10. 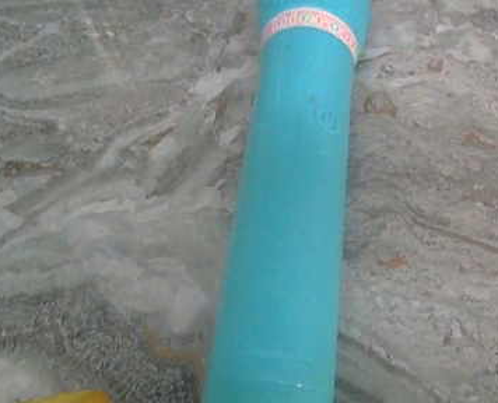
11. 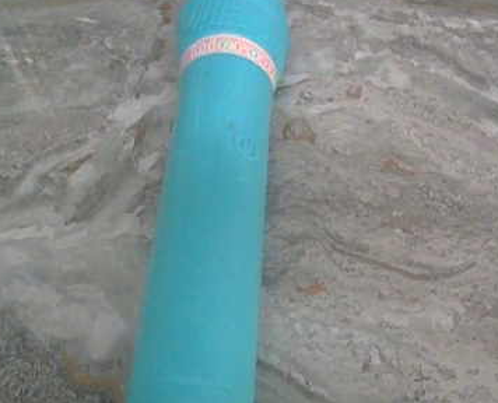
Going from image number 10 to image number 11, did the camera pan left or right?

Right

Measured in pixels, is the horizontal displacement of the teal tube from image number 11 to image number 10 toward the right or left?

Right

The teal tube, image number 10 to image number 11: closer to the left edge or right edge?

Left edge

